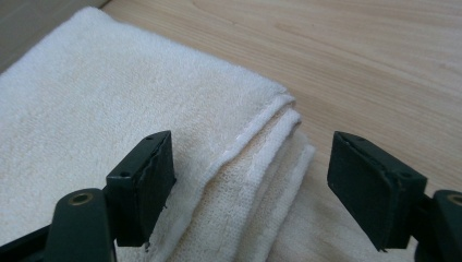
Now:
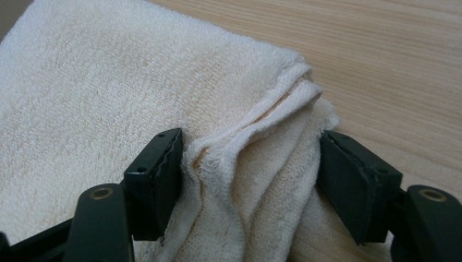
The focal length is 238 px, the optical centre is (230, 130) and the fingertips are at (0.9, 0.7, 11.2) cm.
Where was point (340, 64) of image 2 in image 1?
[315, 103]
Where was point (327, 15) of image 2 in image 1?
[307, 60]
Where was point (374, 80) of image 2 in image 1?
[341, 119]
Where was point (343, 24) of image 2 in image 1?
[319, 69]
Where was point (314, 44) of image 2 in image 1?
[294, 83]
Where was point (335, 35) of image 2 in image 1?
[312, 78]
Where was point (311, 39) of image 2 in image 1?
[292, 79]
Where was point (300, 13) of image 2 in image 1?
[284, 55]
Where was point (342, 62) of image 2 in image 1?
[317, 102]
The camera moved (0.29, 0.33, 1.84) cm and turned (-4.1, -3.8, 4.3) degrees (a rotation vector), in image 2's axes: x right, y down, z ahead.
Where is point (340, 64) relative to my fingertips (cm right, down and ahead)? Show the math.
In image 1: (315, 103)
Lens distortion: small
With the camera's turn undone = (315, 103) rotated by (4.1, 3.8, -4.3) degrees = (331, 77)
Shift in y = 77 - 64 = 13 px
Pixels from centre = 77 - 130 = -53 px
Depth = (focal length * move down - pixels from centre * move ahead) / shift = (238 * 0.33 - (-53) * 1.84) / 13 = (78.54 - (-97.52)) / 13 = 176.06 / 13 = 13.5 cm
Right of the camera = (x - centre x) * depth / focal length = (340 - 230) * 13.5 / 238 = 6.2 cm
Down from the camera = (y - centre y) * depth / focal length = (64 - 130) * 13.5 / 238 = -3.7 cm
From the fingertips = (right, down, depth) - fingertips = (6.2, -3.7, 13.5) - (0.9, 0.7, 11.2) = (5.3, -4.4, 2.3) cm
Would closing now pinch that exact spot? no
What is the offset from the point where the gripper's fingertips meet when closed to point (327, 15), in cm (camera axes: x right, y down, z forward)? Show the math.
In image 1: (307, 60)
Lens distortion: small
With the camera's turn undone = (307, 60) rotated by (4.1, 3.8, -4.3) degrees = (321, 33)
Shift in y = 33 - 15 = 18 px
Pixels from centre = 33 - 130 = -97 px
Depth = (focal length * move down - pixels from centre * move ahead) / shift = (238 * 0.33 - (-97) * 1.84) / 18 = (78.54 - (-178.48)) / 18 = 257.02 / 18 = 14.3 cm
Right of the camera = (x - centre x) * depth / focal length = (327 - 230) * 14.3 / 238 = 5.8 cm
Down from the camera = (y - centre y) * depth / focal length = (15 - 130) * 14.3 / 238 = -6.9 cm
From the fingertips = (right, down, depth) - fingertips = (5.8, -6.9, 14.3) - (0.9, 0.7, 11.2) = (4.9, -7.6, 3.1) cm
Would closing now pinch that exact spot? no
